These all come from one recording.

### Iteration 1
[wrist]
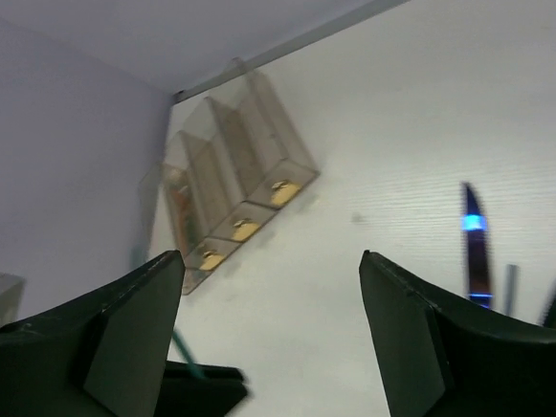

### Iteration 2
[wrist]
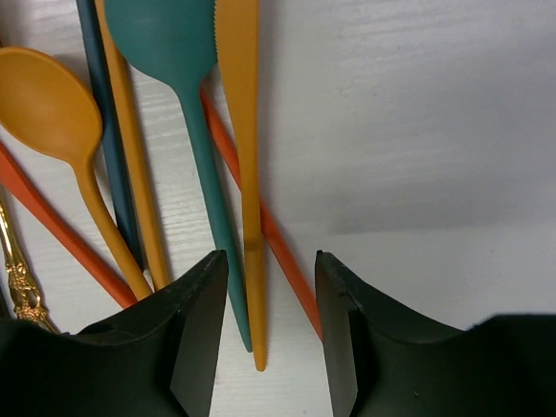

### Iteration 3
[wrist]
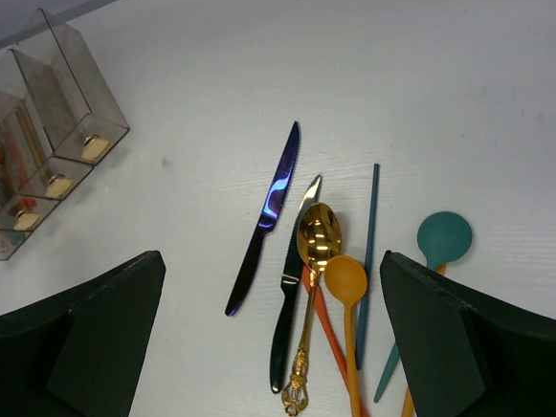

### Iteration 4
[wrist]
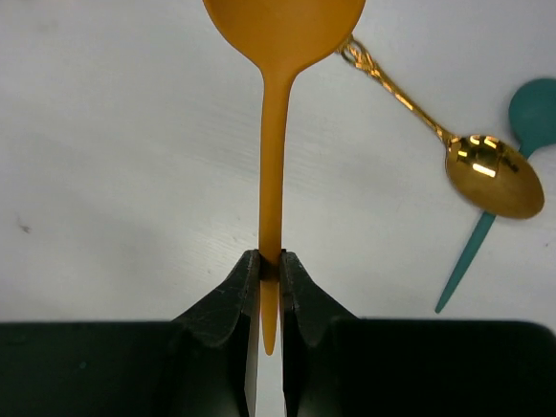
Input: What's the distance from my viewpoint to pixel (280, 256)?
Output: Pixel (280, 256) sits about 13.6cm away.
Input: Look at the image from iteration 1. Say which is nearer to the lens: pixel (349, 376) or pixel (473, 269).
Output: Pixel (473, 269), I think.
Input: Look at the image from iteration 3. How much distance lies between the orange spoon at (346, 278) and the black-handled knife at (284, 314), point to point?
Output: I'd say 7.4cm.
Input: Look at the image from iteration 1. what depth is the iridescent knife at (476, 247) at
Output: 33.1cm, roughly.
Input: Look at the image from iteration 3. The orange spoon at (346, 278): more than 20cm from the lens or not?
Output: Yes.
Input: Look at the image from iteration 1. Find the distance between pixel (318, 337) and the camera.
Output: The camera is 42.8cm from pixel (318, 337).
